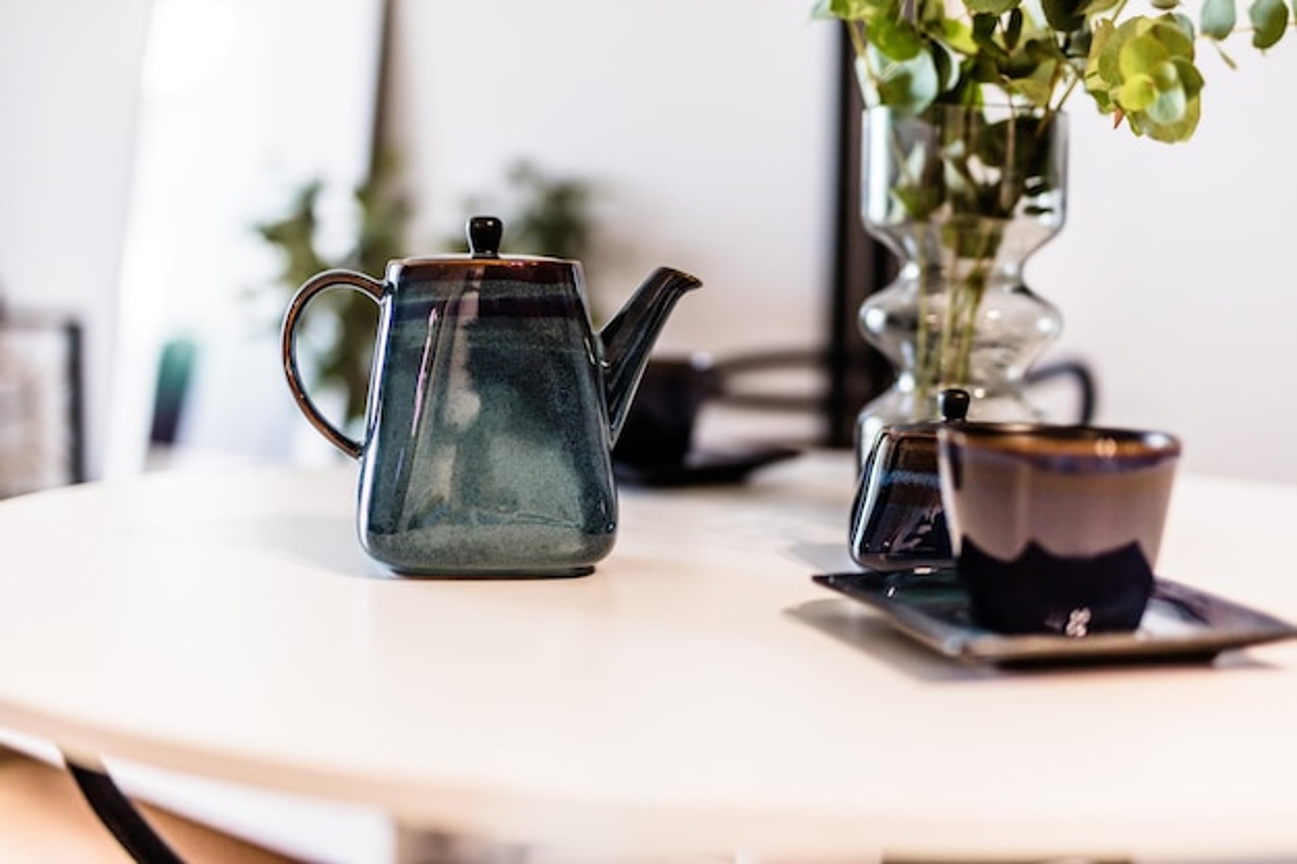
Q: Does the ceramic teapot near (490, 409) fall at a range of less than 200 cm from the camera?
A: yes
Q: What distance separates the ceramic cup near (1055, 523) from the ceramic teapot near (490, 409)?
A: 31.5 cm
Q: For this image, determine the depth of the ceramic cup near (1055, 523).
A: 95.5 cm
